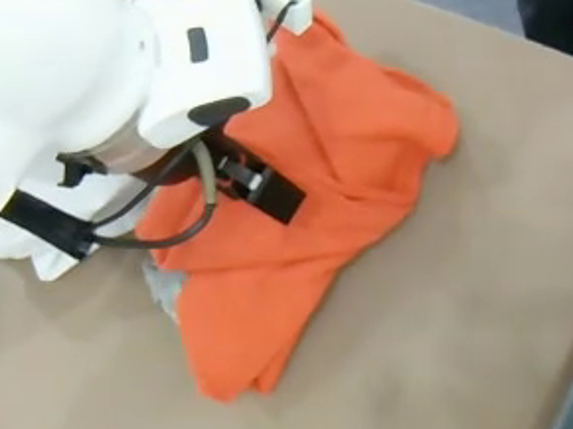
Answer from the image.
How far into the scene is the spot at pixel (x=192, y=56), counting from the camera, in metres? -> approximately 0.356 m
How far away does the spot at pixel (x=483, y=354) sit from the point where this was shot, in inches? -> approximately 21.3 in
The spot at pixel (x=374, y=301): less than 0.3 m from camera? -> no
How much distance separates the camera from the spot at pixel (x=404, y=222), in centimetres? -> approximately 58.4 cm
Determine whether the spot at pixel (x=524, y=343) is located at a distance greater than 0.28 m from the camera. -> yes
